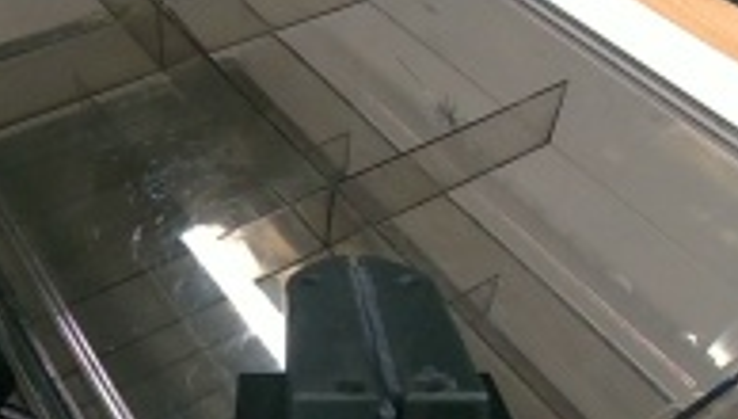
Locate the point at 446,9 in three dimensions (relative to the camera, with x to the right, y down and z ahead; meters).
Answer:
(0.019, -0.050, 0.215)

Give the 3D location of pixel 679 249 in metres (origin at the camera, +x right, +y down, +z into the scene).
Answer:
(0.065, 0.009, 0.182)

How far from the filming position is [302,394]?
76 millimetres

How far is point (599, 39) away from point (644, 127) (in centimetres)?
2.2

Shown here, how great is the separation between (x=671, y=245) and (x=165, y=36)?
12.6 centimetres

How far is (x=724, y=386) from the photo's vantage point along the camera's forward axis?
0.403 feet

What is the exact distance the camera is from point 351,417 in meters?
0.076

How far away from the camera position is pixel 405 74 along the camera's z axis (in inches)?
9.28

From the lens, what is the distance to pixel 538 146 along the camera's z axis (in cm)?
20.0

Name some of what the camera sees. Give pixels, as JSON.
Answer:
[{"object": "box", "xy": [279, 116]}]

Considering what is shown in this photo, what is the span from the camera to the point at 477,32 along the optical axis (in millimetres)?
209

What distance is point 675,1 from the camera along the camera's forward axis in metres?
0.410

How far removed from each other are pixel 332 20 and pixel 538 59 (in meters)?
0.065

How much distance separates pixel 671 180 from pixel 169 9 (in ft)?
0.394

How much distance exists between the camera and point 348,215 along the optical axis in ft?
0.557
